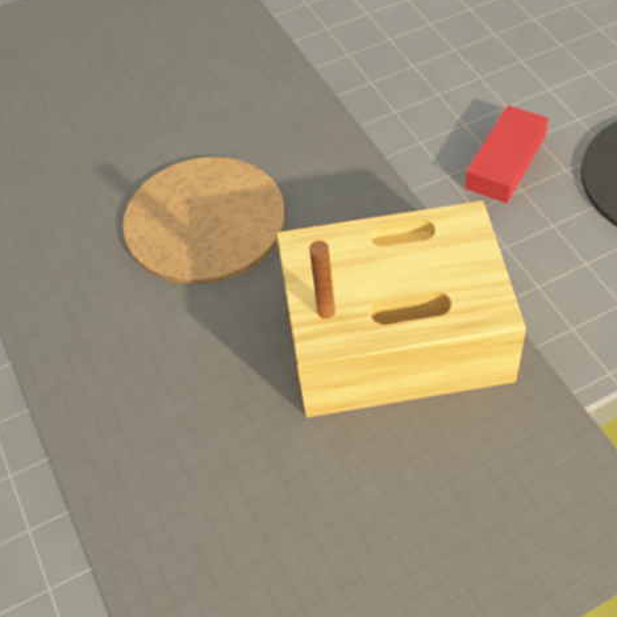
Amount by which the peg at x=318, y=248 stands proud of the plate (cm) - 4 centimetres
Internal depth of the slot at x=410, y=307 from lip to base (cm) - 2 centimetres
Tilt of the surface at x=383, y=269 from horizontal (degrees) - 0 deg
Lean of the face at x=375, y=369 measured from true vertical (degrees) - 0 deg
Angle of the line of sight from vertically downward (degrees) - 36 deg
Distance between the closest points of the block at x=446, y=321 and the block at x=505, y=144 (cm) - 4 centimetres
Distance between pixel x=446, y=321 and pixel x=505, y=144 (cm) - 15 centimetres
